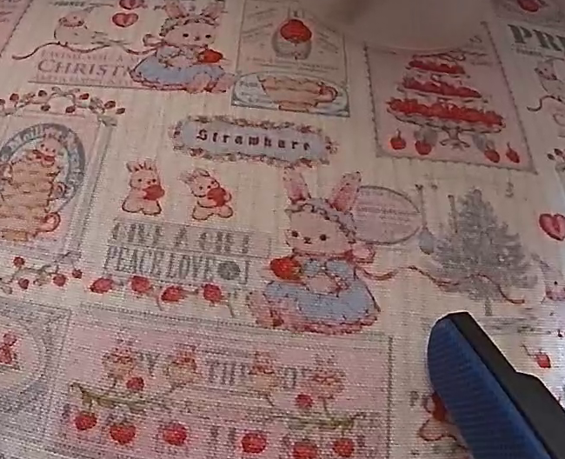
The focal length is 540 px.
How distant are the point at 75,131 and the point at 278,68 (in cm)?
6.6

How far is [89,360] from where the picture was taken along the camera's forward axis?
0.11 meters

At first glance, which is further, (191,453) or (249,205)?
(249,205)

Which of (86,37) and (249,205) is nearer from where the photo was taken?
(249,205)

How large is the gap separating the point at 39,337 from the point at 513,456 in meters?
0.10

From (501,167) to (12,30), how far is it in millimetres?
170

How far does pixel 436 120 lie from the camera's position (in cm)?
16.0

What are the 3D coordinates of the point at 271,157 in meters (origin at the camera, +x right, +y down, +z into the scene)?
(-0.003, -0.020, 0.146)

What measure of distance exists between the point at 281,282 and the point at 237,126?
0.05 meters

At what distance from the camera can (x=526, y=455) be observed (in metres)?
0.08

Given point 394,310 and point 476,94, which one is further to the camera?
point 476,94

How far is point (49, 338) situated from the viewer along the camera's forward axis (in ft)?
0.37

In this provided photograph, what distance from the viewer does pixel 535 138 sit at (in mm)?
163

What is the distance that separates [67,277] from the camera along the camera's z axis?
12.1 centimetres

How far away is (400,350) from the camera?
0.12m

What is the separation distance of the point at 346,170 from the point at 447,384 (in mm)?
65

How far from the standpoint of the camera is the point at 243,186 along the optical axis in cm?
14.0

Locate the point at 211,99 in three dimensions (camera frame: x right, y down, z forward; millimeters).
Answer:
(-21, -38, 154)

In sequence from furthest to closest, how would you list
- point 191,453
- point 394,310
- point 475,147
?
point 475,147, point 394,310, point 191,453

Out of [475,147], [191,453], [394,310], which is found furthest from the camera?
[475,147]

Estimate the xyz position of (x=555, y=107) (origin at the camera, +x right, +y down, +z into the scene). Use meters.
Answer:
(0.100, -0.040, 0.171)

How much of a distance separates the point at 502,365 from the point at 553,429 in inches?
0.78

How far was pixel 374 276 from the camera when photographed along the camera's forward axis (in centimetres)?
13.2
